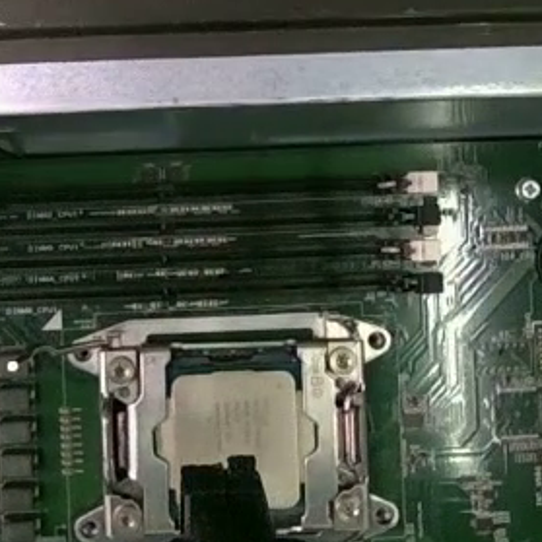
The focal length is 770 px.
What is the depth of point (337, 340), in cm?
24.2
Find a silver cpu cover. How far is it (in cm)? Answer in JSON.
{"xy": [265, 385], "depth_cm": 23.8}
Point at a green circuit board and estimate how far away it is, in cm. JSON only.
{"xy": [511, 373], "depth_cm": 24.8}
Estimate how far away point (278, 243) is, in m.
0.246
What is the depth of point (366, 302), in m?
0.248
